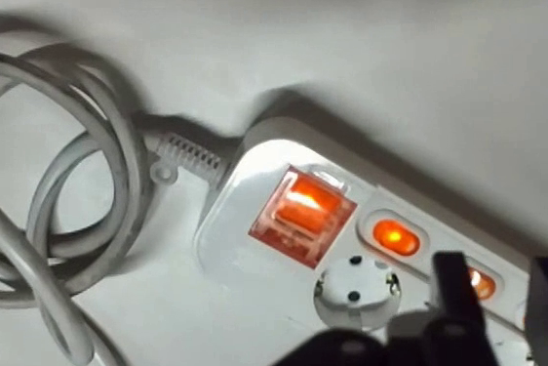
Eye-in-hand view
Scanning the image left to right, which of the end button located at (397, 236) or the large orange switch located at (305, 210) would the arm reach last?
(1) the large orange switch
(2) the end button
2
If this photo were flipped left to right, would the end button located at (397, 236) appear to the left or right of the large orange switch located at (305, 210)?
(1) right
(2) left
2
